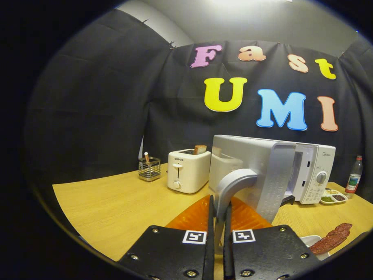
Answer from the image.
1. Estimate the camera's range to the desk near [117, 203].
(1) 0.318 metres
(2) 0.479 metres
1
2. Estimate the camera's range to the spot at [263, 89].
(1) 0.707 metres
(2) 1.150 metres
1
3. Estimate the camera's range to the spot at [206, 225].
(1) 0.076 metres
(2) 0.122 metres
1
4. Estimate the camera's range to the spot at [283, 215].
(1) 0.405 metres
(2) 0.233 metres
(3) 1.221 metres
(4) 0.703 metres
2
5. Estimate the camera's range to the spot at [209, 95].
(1) 0.863 metres
(2) 0.203 metres
(3) 0.418 metres
1
6. Estimate the camera's range to the spot at [325, 100].
(1) 0.699 metres
(2) 0.237 metres
(3) 0.340 metres
(4) 0.487 metres
4
